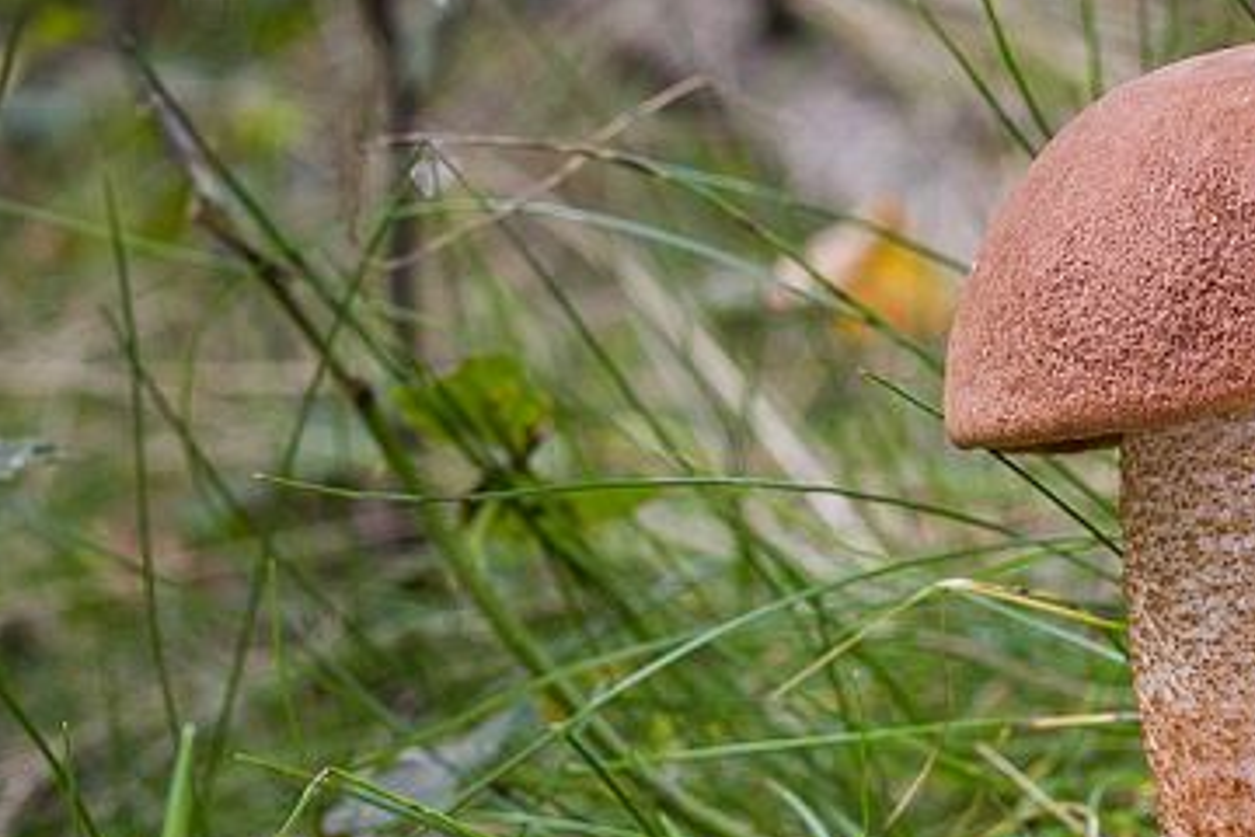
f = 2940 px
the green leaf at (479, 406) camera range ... 43.1 cm.
